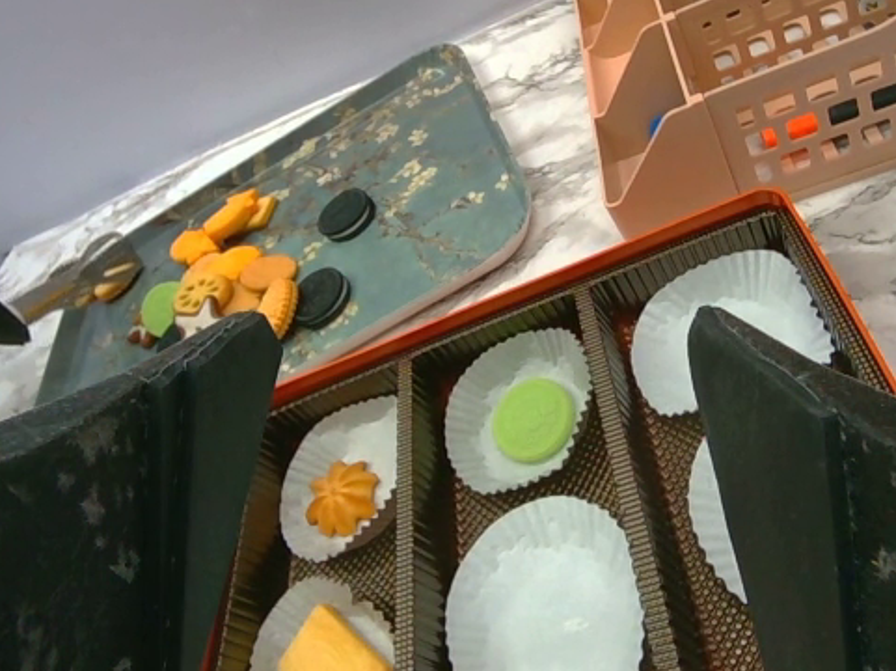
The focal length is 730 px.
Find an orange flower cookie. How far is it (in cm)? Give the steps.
Position in the image: (341, 506)
Edge pixels: (338, 535), (345, 464)
Apparent size = sqrt((345 - 338)^2 + (535 - 464)^2) = 71 px
True size ≈ 3.6 cm
Distance from the camera = focal length * true size / apparent size = 730 * 3.6 / 71 = 37.0 cm
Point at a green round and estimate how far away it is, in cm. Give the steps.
Position in the image: (537, 412)
Edge pixels: (514, 459), (553, 382)
Apparent size = sqrt((553 - 514)^2 + (459 - 382)^2) = 86 px
True size ≈ 4.3 cm
Distance from the camera = focal length * true size / apparent size = 730 * 4.3 / 86 = 36.5 cm
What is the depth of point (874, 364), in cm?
27.1
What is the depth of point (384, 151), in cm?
62.7
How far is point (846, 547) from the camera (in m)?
0.080
